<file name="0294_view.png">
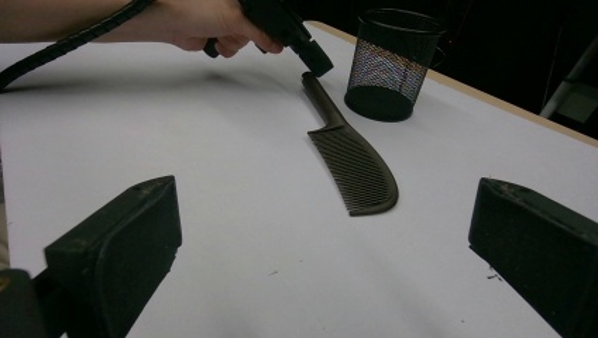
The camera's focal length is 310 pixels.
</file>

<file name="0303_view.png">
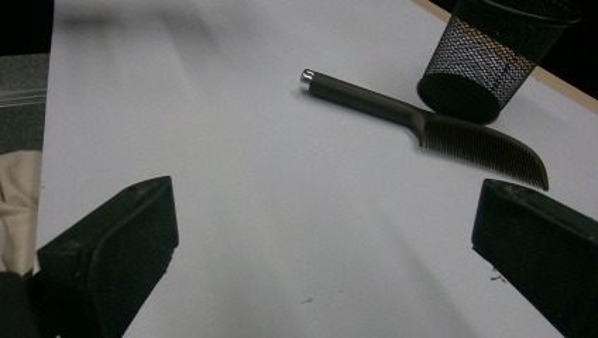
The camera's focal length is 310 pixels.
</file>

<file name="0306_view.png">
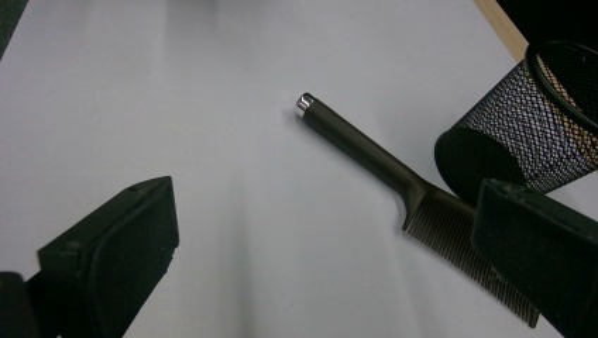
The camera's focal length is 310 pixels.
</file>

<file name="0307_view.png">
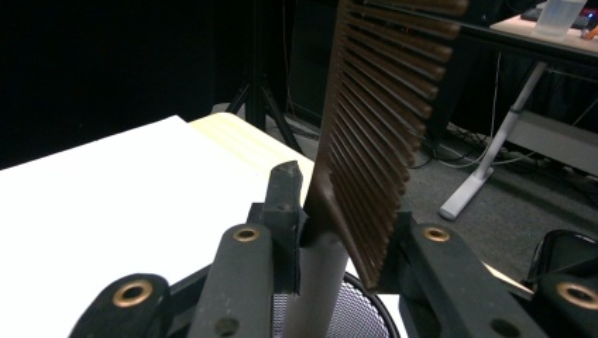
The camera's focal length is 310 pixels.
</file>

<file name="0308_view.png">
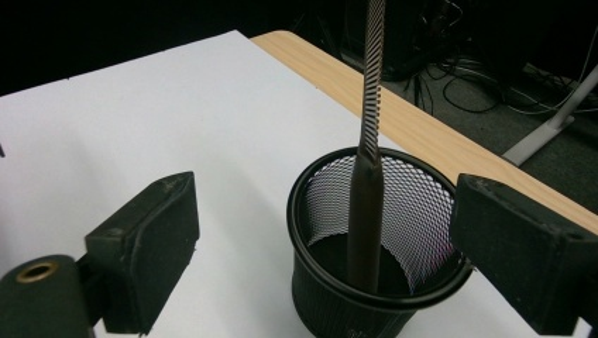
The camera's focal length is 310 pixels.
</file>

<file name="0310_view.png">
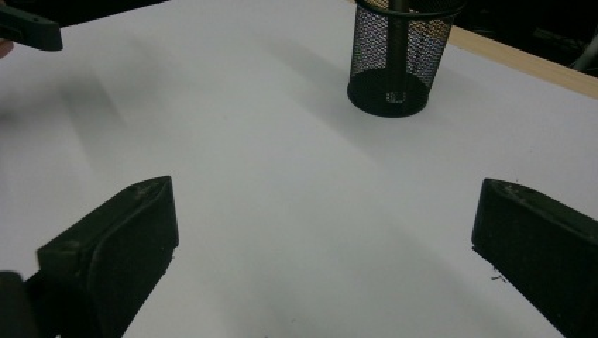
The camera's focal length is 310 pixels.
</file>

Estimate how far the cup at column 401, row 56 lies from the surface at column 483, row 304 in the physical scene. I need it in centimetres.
19.0 cm
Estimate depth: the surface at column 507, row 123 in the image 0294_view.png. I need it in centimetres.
36.7 cm
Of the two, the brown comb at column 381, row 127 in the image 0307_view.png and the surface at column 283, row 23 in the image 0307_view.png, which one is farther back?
The surface at column 283, row 23 in the image 0307_view.png
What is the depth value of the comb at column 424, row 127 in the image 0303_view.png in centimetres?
25.6 cm
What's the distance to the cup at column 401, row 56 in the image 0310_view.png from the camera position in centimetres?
25.2 cm
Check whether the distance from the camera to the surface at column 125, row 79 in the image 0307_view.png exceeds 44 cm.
Yes
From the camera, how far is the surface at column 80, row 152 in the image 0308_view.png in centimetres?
30.1 cm
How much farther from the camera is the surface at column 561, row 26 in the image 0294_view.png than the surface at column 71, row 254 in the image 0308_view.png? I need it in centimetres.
116.7 cm
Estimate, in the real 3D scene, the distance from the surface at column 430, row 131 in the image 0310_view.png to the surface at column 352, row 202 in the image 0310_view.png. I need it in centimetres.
11.3 cm
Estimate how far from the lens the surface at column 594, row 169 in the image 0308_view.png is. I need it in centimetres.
119.7 cm
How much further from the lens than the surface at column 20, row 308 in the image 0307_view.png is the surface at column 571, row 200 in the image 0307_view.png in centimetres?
121.1 cm
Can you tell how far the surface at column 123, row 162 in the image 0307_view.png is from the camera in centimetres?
38.9 cm
